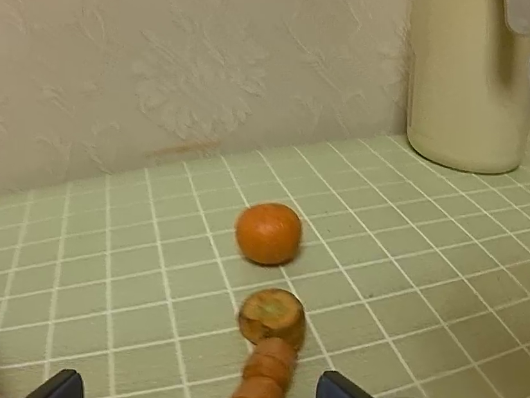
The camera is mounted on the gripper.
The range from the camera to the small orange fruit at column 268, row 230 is 29.8cm.
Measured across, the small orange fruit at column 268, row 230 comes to 4.2cm.
